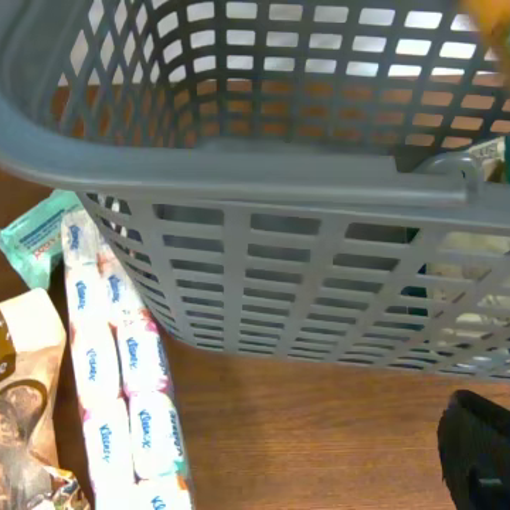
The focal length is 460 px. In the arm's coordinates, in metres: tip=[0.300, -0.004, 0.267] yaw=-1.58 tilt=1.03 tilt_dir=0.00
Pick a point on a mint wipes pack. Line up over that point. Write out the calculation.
Mint wipes pack: pixel (29, 242)
Going straight down, the gripper lands: below the picture
Gap right in the picture ~ -0.172 m
Gap up in the picture ~ 0.208 m
Picture right, in the arm's axes = (cos(yaw), sin(yaw)) = (cos(-1.58), sin(-1.58)) = (-0.009, -1.000)
Picture up, in the arm's axes = (-sin(yaw), cos(yaw)) = (1.000, -0.009)
Move = gap right * picture right + gap up * picture up = -0.172 * (-0.009, -1.000) + 0.208 * (1.000, -0.009) = (0.210, 0.170) m
Goal = tip + move = (0.300, -0.004) + (0.210, 0.170) = (0.510, 0.166) m
Length of the move = sqrt(0.210**2 + 0.170**2) = 0.270 m
Lined up before the move (within 0.02 m)? 0.270 >= 0.02, so no
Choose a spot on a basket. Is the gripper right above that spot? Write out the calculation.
Basket: pixel (242, 128)
Going straight down, the gripper lands: below the picture
Gap right in the picture ~ 0.021 m
Gap up in the picture ~ 0.342 m
Picture right, in the arm's axes = (cos(yaw), sin(yaw)) = (cos(-1.58), sin(-1.58)) = (-0.009, -1.000)
Picture up, in the arm's axes = (-sin(yaw), cos(yaw)) = (1.000, -0.009)
Move = gap right * picture right + gap up * picture up = 0.021 * (-0.009, -1.000) + 0.342 * (1.000, -0.009) = (0.342, -0.024) m
Goal = tip + move = (0.300, -0.004) + (0.342, -0.024) = (0.642, -0.028) m
Length of the move = sqrt(0.342**2 + (-0.024)**2) = 0.343 m
Lined up (within 0.02 m)? 0.343 >= 0.02, so no
